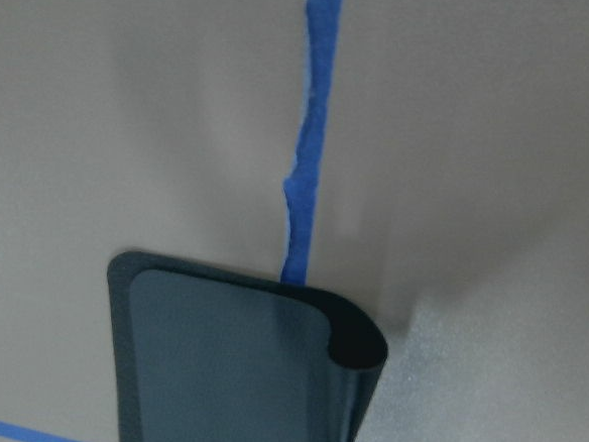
Taking the point at (x=354, y=110) as the reference, the point at (x=192, y=328) is farther away by 35mm.
The distance between the lens and the point at (x=345, y=284) is 147mm.
The point at (x=368, y=106) has a depth from the camera of 122mm.
The depth at the point at (x=84, y=92) is 135mm.
Measured from the camera, the point at (x=340, y=208) is 136mm away.
From the look of it, the point at (x=288, y=148) is 131mm from the camera.
